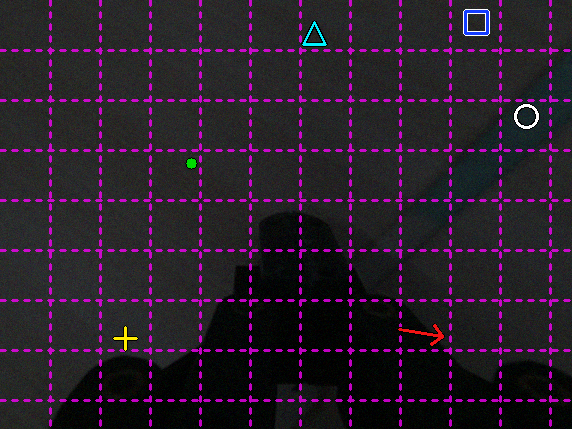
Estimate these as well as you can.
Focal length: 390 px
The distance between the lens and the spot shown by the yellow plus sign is 10.9 cm.
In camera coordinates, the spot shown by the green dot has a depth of 11.9 cm.
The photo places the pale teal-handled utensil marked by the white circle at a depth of 12.0 cm.
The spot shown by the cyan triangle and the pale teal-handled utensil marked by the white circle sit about 6.9 cm from each other.
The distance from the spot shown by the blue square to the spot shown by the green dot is 9.9 cm.
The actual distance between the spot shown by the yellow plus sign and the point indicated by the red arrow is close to 8.9 cm.
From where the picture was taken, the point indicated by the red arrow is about 11.0 cm away.
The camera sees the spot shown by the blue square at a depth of 12.6 cm.
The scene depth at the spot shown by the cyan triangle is 12.6 cm.
